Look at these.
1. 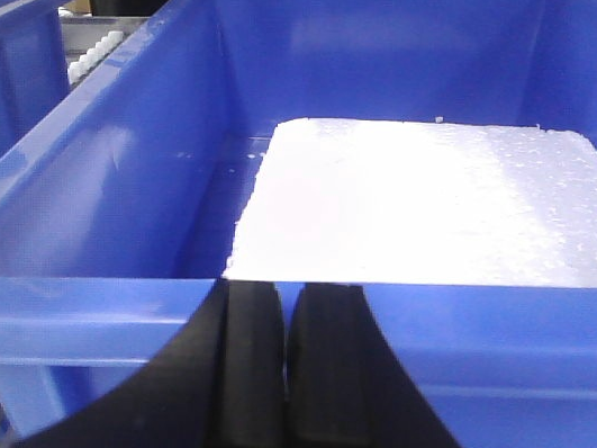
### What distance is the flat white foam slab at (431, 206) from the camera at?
35.1 cm.

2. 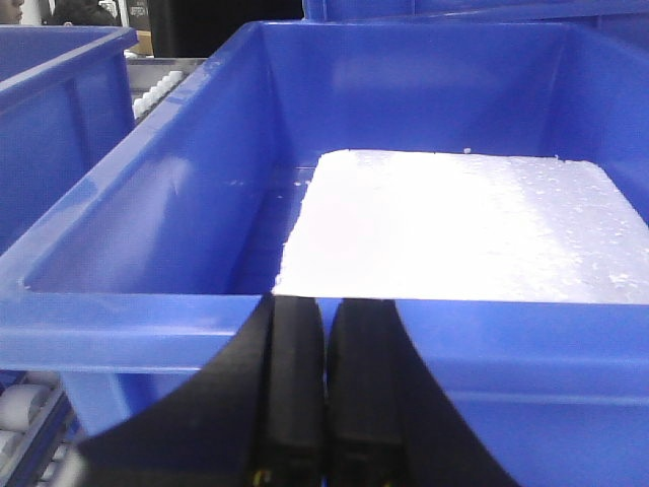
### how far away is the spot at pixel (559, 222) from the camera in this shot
35.8 cm.

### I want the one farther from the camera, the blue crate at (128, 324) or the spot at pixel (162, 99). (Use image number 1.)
The spot at pixel (162, 99).

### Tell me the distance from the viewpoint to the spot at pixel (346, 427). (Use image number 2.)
7.5 cm.

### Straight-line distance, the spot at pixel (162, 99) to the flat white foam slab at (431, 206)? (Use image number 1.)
18.7 cm.

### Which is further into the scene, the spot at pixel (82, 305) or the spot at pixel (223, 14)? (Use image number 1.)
The spot at pixel (223, 14).

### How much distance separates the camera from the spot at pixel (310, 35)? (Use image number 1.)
54.3 cm.

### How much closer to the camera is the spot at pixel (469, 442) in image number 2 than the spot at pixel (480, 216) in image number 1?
27.1 cm.

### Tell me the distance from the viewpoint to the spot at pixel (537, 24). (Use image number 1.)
53.4 cm.

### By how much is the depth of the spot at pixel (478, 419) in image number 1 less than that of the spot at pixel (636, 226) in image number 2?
19.9 cm.

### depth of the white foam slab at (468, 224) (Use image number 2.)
35.6 cm.

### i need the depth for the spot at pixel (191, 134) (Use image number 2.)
31.0 cm.

